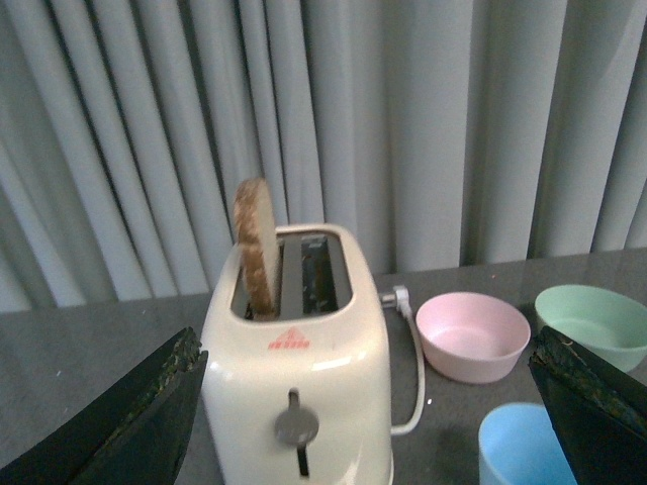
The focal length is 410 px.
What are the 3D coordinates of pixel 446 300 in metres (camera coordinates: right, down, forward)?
(0.147, 0.062, 0.482)

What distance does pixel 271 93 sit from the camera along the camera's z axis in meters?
0.489

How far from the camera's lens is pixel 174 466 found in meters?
0.086

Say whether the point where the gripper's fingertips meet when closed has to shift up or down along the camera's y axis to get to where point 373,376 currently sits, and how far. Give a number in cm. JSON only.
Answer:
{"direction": "down", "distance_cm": 5.9}

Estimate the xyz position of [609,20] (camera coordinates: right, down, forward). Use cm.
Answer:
(33.6, -26.7, 47.0)

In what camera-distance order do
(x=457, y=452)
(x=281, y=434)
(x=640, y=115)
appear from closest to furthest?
(x=281, y=434), (x=457, y=452), (x=640, y=115)

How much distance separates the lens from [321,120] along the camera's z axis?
0.519 metres

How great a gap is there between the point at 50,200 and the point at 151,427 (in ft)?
1.945

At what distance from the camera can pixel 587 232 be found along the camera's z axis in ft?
2.038

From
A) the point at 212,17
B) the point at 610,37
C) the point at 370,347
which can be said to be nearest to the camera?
the point at 370,347

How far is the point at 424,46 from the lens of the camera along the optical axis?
48.1 centimetres

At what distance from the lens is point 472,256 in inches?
25.93

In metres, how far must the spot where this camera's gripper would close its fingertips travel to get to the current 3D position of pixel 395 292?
0.430

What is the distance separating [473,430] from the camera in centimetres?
36.5

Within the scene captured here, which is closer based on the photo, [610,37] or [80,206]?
[610,37]

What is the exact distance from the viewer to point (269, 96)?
48.9cm

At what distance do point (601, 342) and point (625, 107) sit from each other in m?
0.319

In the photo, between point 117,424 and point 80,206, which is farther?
point 80,206

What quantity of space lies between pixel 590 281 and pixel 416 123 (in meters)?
0.338

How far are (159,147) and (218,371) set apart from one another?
14.41 inches

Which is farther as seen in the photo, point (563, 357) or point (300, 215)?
point (300, 215)

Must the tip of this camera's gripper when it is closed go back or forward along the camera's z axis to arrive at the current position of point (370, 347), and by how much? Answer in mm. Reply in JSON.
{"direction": "forward", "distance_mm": 143}

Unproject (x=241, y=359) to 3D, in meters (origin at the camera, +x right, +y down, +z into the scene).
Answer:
(-0.048, 0.065, 0.235)

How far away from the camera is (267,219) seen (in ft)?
1.108

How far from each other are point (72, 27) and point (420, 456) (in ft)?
1.828

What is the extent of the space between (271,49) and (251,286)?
309 mm

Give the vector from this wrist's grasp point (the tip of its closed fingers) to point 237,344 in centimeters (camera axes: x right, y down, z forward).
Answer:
(-6.3, 4.0, 14.4)
